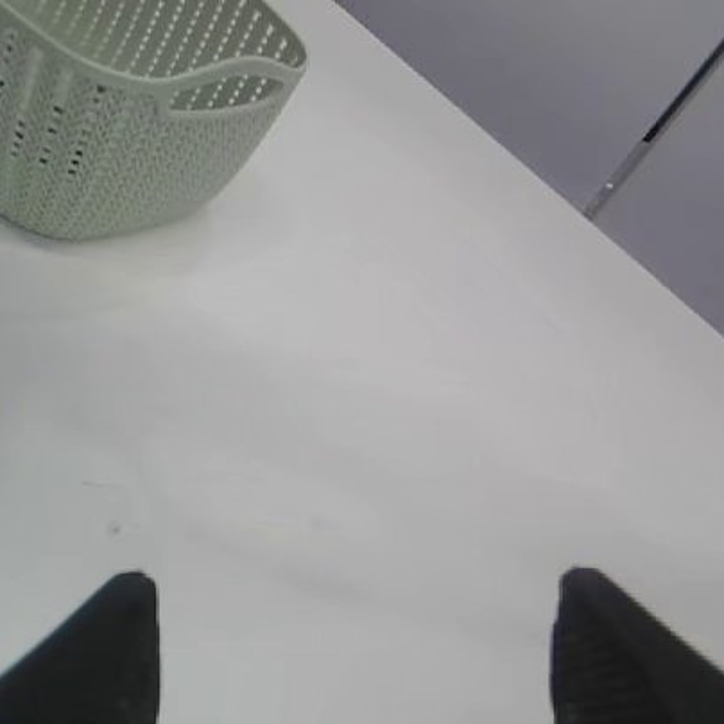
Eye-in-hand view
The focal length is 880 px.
What lateral correction lines the TCP up with the basket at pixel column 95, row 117? [centimeters] Just the number. Count left as positive.
9.4
How far in the gripper's pointing direction does the basket lie beyond the fingertips? [centimeters] Just the number.
23.7
Along the gripper frame's vertical axis, how far is the basket from where the gripper points? [centimeters] Just the number. Use signs: + is up.
5.3
